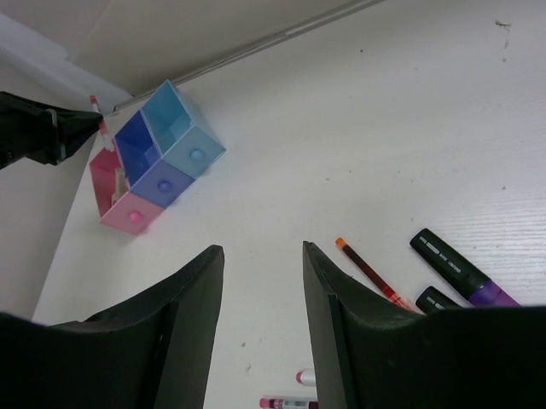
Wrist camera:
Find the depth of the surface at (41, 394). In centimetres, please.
3.8

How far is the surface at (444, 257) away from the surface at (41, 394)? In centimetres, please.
33.1

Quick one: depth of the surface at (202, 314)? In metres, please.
0.102

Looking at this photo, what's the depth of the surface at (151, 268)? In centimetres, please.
53.8

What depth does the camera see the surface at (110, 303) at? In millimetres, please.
559

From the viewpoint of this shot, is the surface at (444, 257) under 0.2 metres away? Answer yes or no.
no

